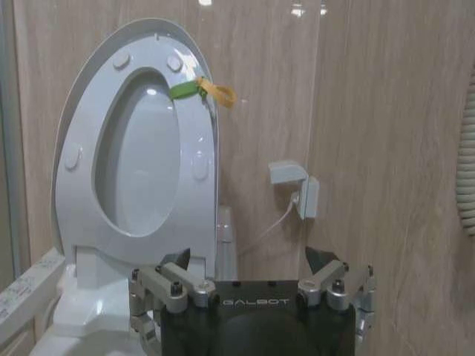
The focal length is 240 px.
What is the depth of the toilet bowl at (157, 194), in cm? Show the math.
Actual size ≈ 38.3 cm
Edges: (52, 182), (217, 201)
Apparent size = √((217 - 52)² + (201 - 182)²) = 166 px
Distance from the camera = focal length × actual size / apparent size = 240 × 38.3 / 166 = 55.4 cm
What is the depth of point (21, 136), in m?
0.892
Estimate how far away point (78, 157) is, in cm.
53.9
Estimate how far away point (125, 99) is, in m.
0.590
